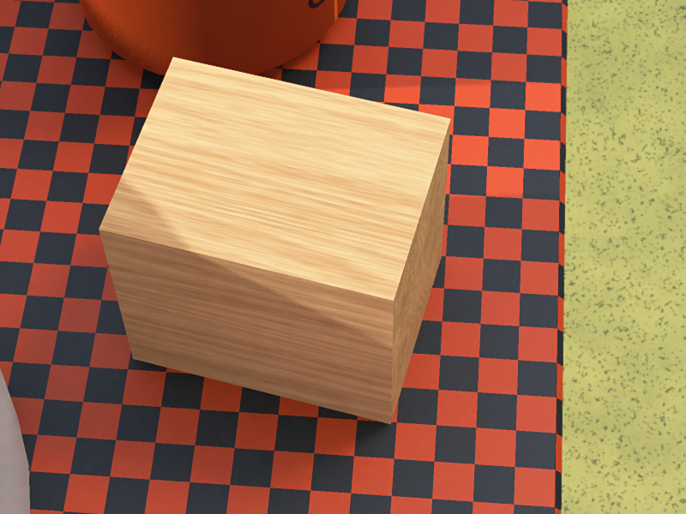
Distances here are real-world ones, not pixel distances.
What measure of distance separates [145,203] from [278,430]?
77 millimetres

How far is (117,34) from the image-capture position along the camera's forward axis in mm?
477

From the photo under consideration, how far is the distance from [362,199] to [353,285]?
0.078 feet

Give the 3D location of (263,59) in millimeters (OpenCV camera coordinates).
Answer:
(-23, -57, 478)

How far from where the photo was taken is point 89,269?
0.455 metres

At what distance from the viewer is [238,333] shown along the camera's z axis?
1.344ft

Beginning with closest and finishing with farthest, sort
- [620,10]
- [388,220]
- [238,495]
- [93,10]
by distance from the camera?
[388,220] < [238,495] < [93,10] < [620,10]

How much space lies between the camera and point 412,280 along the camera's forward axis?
0.400m

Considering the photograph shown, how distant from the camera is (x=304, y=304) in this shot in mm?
387

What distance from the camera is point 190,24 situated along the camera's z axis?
18.08 inches

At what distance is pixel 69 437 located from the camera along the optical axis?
428 mm

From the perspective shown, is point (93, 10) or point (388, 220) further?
point (93, 10)

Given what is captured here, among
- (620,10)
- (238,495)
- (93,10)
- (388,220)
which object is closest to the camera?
(388,220)

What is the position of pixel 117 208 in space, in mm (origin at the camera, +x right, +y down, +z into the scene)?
(-53, -11, 388)

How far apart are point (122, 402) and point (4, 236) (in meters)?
0.064

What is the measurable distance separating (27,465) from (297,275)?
0.319ft

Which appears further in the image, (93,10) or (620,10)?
(620,10)

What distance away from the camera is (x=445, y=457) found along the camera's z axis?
1.391 ft

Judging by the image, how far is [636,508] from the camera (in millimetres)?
1312

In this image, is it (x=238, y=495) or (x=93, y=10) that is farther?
(x=93, y=10)

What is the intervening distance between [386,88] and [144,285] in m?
0.118

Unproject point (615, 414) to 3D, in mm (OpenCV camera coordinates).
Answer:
(225, 130, 1356)
